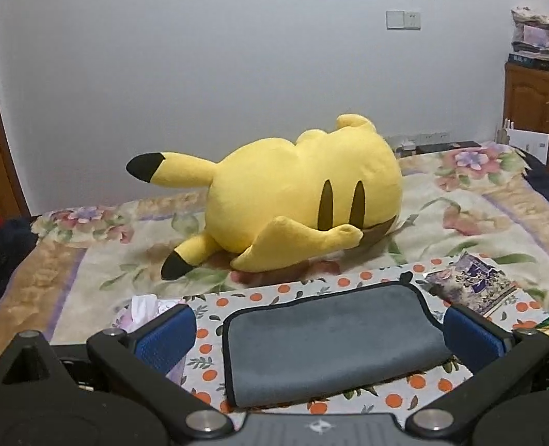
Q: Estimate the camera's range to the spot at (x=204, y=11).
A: 4.8 feet
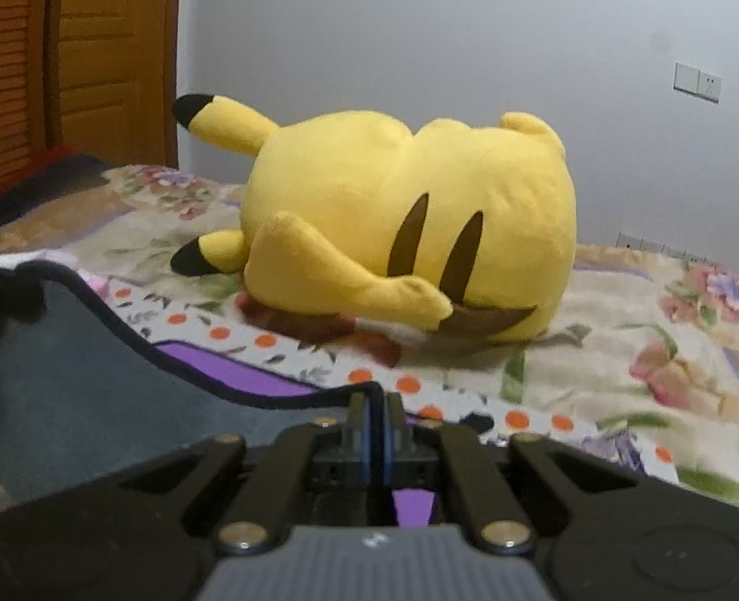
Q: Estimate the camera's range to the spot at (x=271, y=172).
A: 1.6 feet
